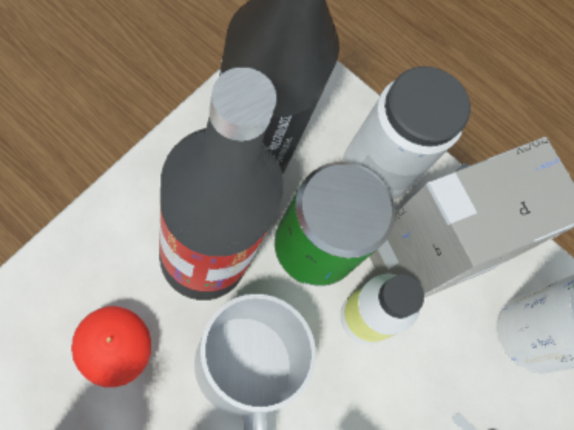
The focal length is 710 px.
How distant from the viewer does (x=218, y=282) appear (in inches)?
21.05

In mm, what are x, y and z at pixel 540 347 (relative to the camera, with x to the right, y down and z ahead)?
(192, 101, 575)

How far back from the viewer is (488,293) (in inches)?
25.39

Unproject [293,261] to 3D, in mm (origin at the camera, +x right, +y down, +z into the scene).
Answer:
(5, 37, 578)

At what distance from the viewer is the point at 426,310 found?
63.0 cm

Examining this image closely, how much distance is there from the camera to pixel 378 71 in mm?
1495

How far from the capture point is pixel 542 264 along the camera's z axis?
0.662 meters

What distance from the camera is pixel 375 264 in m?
0.627

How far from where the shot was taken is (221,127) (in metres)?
0.332

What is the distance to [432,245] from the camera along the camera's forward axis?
517 millimetres

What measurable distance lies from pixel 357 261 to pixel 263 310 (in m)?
0.082

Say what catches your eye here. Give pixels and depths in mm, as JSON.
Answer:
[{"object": "mug", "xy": [255, 362], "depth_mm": 587}]
